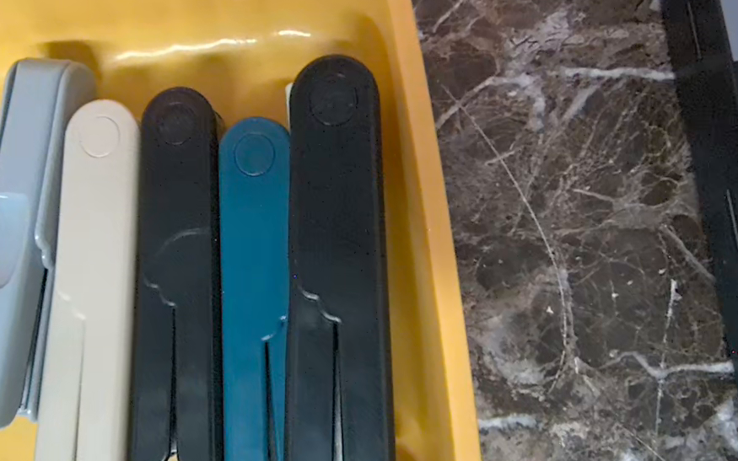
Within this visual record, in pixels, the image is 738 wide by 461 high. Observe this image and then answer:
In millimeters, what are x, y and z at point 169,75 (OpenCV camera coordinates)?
(-93, -67, 252)

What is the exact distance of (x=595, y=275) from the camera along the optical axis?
25.6 centimetres

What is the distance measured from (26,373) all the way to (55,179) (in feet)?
0.24

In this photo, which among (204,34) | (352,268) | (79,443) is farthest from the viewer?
(204,34)

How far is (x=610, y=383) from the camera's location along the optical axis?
0.25m

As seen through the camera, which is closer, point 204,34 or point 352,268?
point 352,268

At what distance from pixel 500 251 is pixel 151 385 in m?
0.15

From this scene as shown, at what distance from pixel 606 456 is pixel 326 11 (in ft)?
0.68

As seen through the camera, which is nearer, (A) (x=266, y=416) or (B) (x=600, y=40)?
(A) (x=266, y=416)

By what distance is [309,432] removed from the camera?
7.49 inches

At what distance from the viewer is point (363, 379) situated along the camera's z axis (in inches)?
7.45

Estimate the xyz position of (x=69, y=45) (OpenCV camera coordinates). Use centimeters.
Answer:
(-13.7, -7.8, 24.3)

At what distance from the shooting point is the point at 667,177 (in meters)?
0.26

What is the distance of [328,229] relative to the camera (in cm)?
18.8

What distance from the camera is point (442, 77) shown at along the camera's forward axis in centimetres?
26.1

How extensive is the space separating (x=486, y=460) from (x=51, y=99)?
22.8cm

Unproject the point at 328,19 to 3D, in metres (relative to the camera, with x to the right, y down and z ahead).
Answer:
(-0.018, -0.084, 0.235)

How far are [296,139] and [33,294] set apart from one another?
0.406ft

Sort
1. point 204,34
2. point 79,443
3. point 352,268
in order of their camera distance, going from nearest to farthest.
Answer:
point 352,268, point 79,443, point 204,34

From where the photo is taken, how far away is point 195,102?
225mm

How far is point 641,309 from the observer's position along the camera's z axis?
25.5cm

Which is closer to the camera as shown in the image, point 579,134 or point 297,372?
point 297,372

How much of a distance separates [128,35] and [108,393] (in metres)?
0.14
